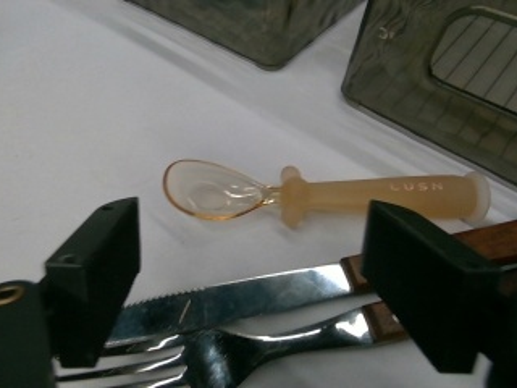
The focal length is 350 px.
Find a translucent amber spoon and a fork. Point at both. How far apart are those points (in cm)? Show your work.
Translucent amber spoon: at (210, 191), depth ≈ 16.0 cm
Fork: at (210, 358), depth ≈ 12.0 cm
Gap in the image plane ≈ 5.7 cm
Depth gap = 16.0 − 12.0 = 4.0 cm
Distance = √(gap in the image plane² + depth gap²) = √(5.7² + 4.0²) = 7.0 cm
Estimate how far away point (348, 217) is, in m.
0.15
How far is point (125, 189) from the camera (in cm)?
16.4
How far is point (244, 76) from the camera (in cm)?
20.3
